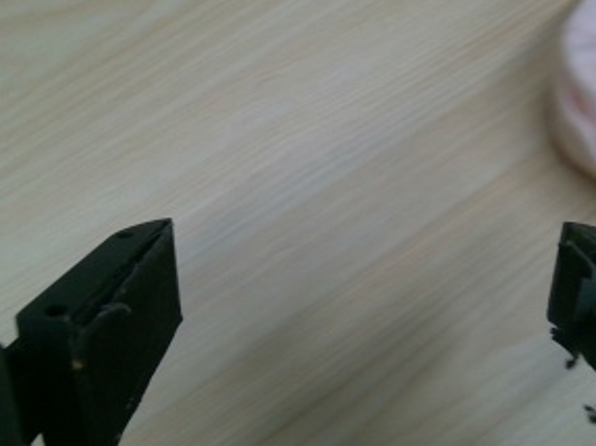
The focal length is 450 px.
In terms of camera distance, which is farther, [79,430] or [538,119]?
[538,119]

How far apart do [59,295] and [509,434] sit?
11.5cm

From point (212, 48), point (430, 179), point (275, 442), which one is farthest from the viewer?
point (212, 48)

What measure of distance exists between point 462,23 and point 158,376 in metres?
0.158

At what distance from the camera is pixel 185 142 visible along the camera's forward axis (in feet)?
0.499

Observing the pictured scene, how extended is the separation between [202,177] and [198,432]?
0.076 m

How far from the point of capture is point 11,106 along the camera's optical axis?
0.524 ft

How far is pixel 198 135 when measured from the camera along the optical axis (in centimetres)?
15.3

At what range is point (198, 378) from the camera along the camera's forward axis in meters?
0.128

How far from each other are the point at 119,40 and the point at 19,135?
0.048 metres

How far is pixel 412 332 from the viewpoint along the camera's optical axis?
0.129 meters

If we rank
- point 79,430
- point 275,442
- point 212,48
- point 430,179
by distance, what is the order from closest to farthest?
point 79,430 → point 275,442 → point 430,179 → point 212,48

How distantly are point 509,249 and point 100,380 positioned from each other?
117 mm

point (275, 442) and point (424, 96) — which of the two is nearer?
point (275, 442)

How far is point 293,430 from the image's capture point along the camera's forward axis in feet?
0.401

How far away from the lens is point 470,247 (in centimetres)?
13.6

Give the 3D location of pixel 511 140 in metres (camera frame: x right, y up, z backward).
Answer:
(0.072, 0.028, -0.147)

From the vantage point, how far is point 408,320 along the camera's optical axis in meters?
0.130

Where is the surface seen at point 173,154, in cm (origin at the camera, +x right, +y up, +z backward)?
(-4.1, 2.3, -15.1)

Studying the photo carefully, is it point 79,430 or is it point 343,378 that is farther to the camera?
point 343,378

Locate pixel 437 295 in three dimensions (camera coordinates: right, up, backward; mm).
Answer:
(41, -22, -132)

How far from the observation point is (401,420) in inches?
4.78

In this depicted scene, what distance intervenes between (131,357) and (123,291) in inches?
0.45
